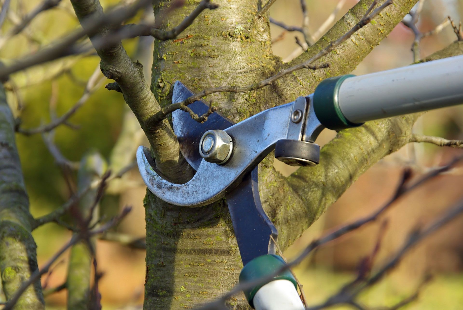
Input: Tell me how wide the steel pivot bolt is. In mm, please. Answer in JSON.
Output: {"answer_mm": 28}
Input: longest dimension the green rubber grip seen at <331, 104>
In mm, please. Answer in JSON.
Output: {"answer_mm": 37}
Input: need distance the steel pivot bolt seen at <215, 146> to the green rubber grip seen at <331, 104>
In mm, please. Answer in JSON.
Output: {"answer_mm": 109}
